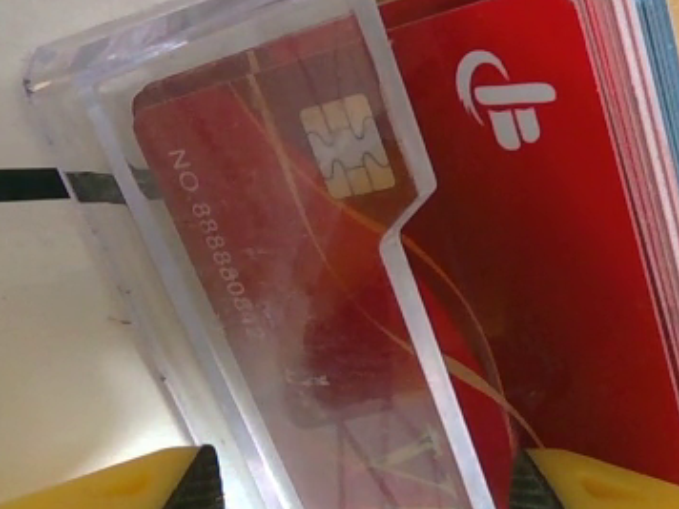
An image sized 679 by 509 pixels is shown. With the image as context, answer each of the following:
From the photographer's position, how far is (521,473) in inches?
3.46

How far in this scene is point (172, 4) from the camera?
0.103 meters

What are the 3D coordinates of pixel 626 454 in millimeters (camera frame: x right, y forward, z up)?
(32, 85, -22)

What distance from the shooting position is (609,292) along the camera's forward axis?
0.077m

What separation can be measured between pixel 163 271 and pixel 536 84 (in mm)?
57

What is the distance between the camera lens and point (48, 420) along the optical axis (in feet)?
0.321

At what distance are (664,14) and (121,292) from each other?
0.074 m

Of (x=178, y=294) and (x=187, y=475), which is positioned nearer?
(x=187, y=475)

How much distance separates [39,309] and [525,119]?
0.064 metres

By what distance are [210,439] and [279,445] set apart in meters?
0.012

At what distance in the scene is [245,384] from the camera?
104 millimetres

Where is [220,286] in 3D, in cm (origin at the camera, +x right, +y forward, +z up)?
(-1.5, 9.8, -0.4)

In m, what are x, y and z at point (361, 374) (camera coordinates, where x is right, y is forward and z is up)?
(0.003, 0.091, -0.014)

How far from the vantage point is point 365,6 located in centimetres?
7.3

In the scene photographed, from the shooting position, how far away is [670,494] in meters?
0.077

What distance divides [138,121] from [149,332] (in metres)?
0.029

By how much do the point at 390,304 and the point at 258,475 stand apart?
0.043 m

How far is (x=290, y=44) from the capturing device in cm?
7.9

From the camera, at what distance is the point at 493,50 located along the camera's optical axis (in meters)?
0.070

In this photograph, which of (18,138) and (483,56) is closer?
(483,56)
